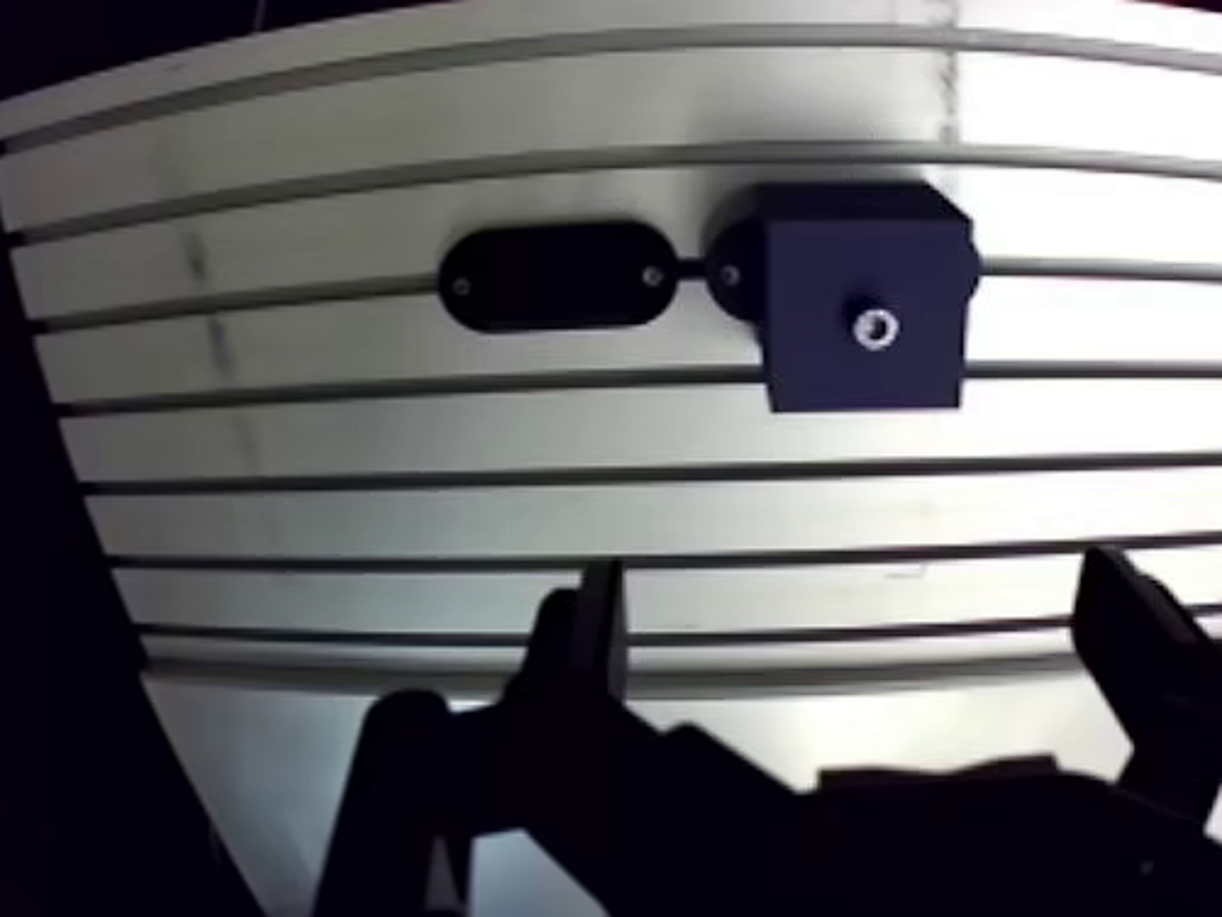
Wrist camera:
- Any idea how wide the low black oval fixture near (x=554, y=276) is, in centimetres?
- ~4.6cm
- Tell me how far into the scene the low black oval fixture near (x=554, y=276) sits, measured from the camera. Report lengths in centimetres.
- ~38.5cm
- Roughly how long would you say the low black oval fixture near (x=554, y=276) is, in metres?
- ~0.107m
